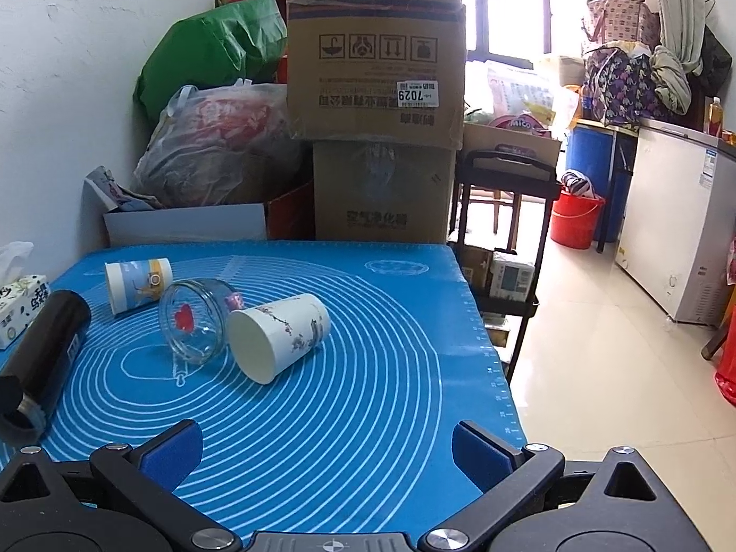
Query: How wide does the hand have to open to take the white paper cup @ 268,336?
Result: 5.8 centimeters
